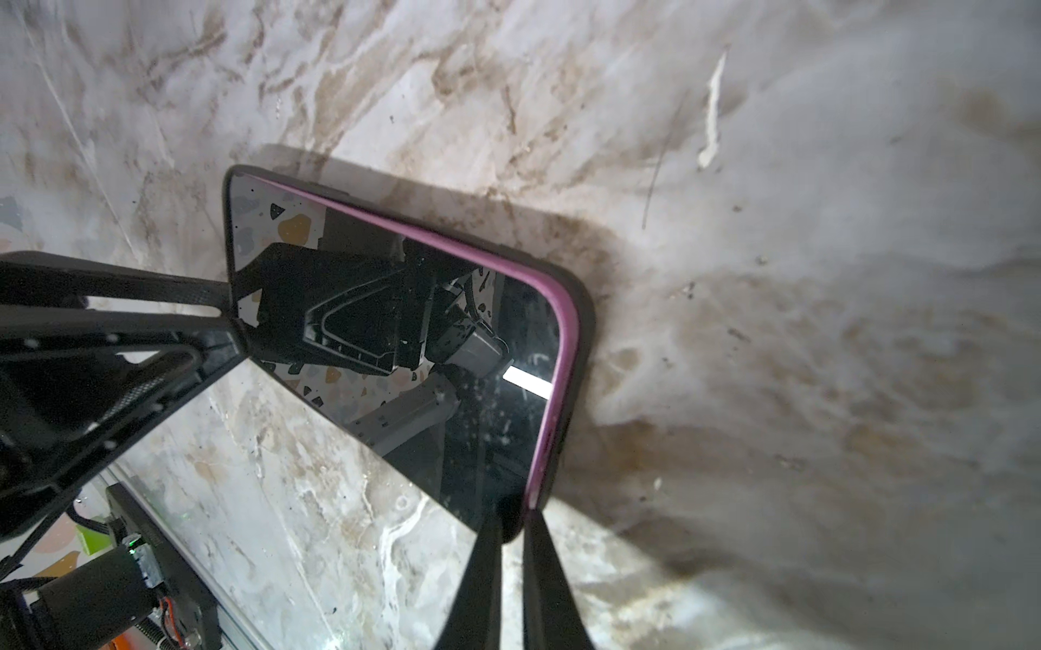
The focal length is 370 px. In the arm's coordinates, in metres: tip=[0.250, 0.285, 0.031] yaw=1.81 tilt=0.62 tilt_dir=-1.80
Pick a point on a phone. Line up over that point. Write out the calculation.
Phone: pixel (428, 335)
Where the gripper would land: (540, 494)
Error right in the picture ≈ -0.027 m
Error up in the picture ≈ 0.045 m
Picture right, in the arm's axes = (cos(yaw), sin(yaw)) = (cos(1.81), sin(1.81)) = (-0.237, 0.972)
Picture up, in the arm's axes = (-sin(yaw), cos(yaw)) = (-0.972, -0.237)
Move = error right * picture right + error up * picture up = -0.027 * (-0.237, 0.972) + 0.045 * (-0.972, -0.237) = (-0.037, -0.037) m
Goal = tip + move = (0.250, 0.285) + (-0.037, -0.037) = (0.213, 0.248) m
Length of the move = sqrt((-0.037)^2 + (-0.037)^2) = 0.052 m
Lined up before moving (within 0.02 m)? 0.052 >= 0.02, so no
